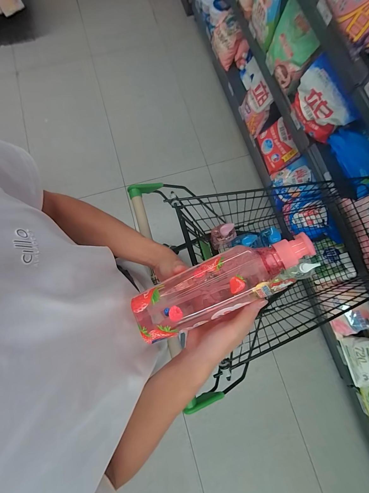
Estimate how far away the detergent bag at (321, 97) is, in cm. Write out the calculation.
Endpoints: (319, 55), (356, 120)
Actual size ~ 34.2 cm
Size in the image = sqrt((356 - 319)**2 + (120 - 55)**2) = 75 px
Focal length ~ 230 px
Depth = focal length * actual size / size in the image = 230 * 34.2 / 75 = 104.9 cm
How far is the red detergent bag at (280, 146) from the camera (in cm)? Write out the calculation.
Endpoints: (267, 128), (285, 166)
Actual size ~ 26.6 cm
Size in the image = sqrt((285 - 267)**2 + (166 - 128)**2) = 42 px
Depth = focal length * actual size / size in the image = 230 * 26.6 / 42 = 145.7 cm
